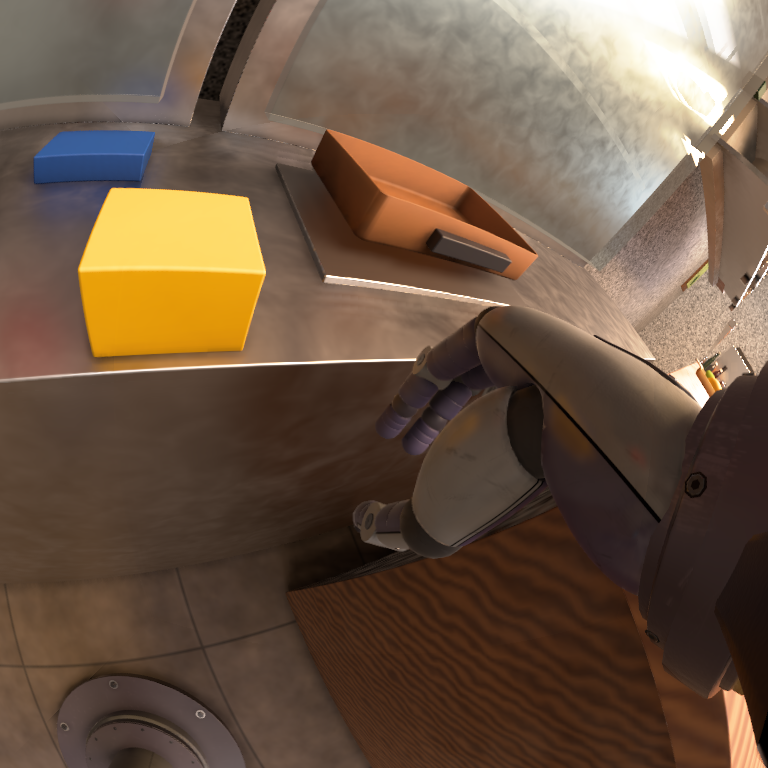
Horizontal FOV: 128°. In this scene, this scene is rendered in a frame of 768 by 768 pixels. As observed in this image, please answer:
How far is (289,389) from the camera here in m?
0.227

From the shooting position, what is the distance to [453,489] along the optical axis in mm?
87

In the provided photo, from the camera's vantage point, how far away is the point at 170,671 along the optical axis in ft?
1.884

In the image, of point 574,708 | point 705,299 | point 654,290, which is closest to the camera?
point 574,708

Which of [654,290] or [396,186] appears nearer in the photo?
[396,186]

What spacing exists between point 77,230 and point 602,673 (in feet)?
1.883

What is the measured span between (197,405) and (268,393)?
1.91 inches

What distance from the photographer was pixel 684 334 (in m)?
5.024

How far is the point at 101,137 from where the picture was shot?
198 millimetres

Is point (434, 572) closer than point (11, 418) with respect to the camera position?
No

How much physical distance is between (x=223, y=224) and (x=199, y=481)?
0.254 metres

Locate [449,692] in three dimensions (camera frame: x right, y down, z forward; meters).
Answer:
(0.093, 0.438, 0.344)

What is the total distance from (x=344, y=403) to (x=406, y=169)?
34.3cm

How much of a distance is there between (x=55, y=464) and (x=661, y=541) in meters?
0.326

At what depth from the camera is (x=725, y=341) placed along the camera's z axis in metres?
4.287

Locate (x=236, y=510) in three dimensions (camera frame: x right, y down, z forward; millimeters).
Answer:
(-212, 182, 440)

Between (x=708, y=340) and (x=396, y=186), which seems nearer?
(x=396, y=186)

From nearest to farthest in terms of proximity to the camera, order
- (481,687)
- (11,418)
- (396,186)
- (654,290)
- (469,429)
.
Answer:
1. (469,429)
2. (11,418)
3. (481,687)
4. (396,186)
5. (654,290)

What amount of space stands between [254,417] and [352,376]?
7.9cm

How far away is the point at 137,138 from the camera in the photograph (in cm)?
22.3

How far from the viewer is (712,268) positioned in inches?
89.14

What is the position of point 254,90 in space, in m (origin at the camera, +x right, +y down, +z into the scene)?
(-0.188, -0.425, 0.345)

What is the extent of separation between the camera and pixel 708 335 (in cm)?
458.7
